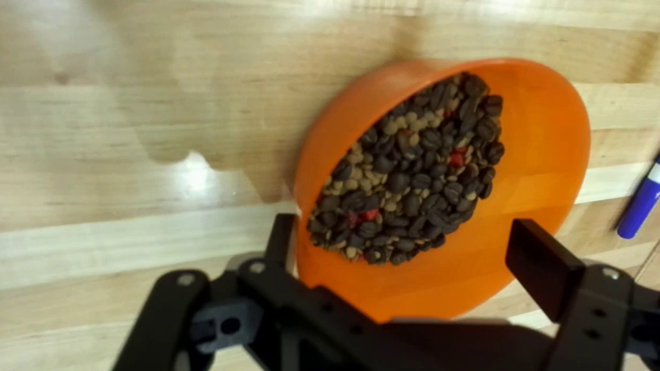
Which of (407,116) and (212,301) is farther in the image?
(407,116)

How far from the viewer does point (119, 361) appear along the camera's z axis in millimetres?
78

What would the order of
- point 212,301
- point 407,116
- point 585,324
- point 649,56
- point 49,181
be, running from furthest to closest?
point 649,56 > point 407,116 > point 49,181 > point 212,301 > point 585,324

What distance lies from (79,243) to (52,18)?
0.078 meters

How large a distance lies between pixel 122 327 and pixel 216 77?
0.382 ft

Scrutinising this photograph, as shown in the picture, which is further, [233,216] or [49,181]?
[233,216]

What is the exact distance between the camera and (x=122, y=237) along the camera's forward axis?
0.148 m

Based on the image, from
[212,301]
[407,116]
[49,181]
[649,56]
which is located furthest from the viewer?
[649,56]

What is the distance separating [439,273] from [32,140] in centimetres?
18.4

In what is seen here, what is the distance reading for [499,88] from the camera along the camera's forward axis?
6.61 inches

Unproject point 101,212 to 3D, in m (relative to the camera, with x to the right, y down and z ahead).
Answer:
(-0.083, 0.010, 0.141)

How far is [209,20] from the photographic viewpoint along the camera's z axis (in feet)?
0.400

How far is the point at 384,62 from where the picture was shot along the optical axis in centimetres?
14.9

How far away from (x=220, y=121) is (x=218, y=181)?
0.025 metres

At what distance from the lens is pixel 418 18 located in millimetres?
144

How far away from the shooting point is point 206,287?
4.08 inches

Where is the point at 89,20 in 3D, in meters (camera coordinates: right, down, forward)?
(-0.068, -0.047, 0.111)

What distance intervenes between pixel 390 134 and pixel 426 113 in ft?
0.058

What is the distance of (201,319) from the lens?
0.102 metres

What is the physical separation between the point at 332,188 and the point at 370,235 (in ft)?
0.111

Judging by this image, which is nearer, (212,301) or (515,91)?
(212,301)

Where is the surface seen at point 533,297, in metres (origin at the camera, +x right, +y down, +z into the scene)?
(0.074, 0.041, 0.140)

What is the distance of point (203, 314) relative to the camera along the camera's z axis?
103 millimetres
